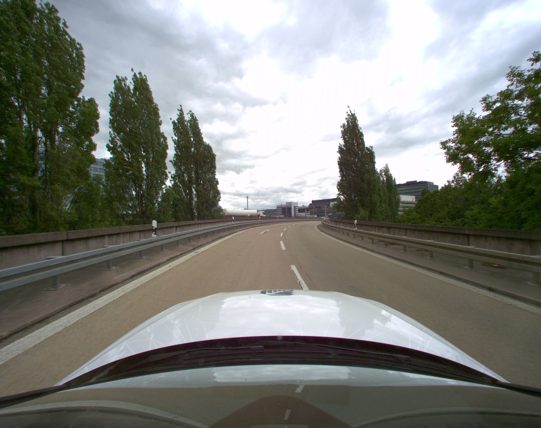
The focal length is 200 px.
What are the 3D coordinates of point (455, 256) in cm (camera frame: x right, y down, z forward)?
(609, 146, 681)

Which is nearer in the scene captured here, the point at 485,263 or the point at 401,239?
the point at 485,263

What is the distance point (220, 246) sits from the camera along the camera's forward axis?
9549mm

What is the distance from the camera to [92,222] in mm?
15998

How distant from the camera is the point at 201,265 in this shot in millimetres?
6081

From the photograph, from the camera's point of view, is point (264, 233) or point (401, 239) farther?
point (264, 233)

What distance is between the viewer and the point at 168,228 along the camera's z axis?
1033 centimetres

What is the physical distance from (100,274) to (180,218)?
24.3 m

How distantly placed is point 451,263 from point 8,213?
82.4 ft

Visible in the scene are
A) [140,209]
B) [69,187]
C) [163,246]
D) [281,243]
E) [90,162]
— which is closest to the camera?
[163,246]

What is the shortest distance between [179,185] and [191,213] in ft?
14.0

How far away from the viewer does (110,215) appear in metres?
20.7

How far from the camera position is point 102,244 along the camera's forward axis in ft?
20.5

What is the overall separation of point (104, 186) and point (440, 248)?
85.7ft

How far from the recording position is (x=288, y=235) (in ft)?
52.7

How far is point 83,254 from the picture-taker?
15.3 feet

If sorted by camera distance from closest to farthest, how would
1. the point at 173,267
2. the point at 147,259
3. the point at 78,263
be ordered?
the point at 78,263 → the point at 173,267 → the point at 147,259

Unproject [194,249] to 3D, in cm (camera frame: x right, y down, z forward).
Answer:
(-341, 155, 865)

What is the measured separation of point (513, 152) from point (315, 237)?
1019 cm

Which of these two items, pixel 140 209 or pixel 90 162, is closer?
pixel 90 162

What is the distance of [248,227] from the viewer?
2366 centimetres

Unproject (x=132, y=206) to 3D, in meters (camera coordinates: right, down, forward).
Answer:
(-14.59, -0.63, 20.87)

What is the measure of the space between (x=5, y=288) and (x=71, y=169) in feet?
51.4
